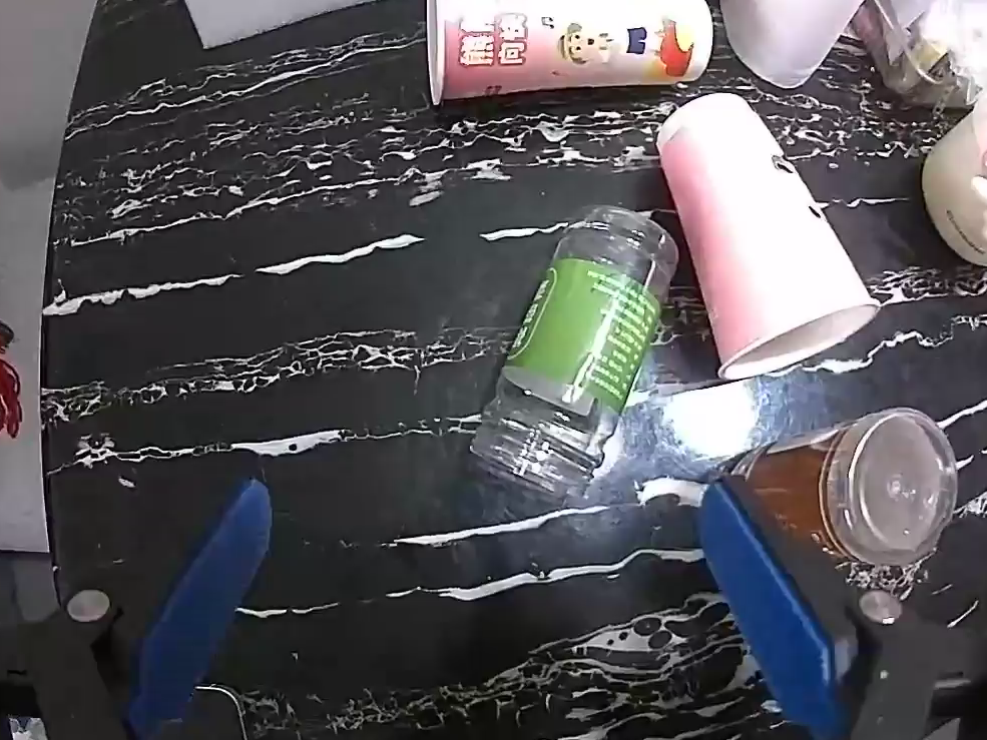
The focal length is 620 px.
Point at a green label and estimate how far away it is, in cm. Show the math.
Pixel: (589, 322)
Edges: (563, 385), (614, 269)
Apparent size = sqrt((614 - 563)**2 + (385 - 269)**2) = 127 px
True size ~ 5.7 cm
Depth = focal length * true size / apparent size = 620 * 5.7 / 127 = 27.8 cm
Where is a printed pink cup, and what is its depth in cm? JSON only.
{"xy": [506, 28], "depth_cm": 29.9}
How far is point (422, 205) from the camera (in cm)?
34.3
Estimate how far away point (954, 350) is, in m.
0.321
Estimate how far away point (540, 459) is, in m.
0.257
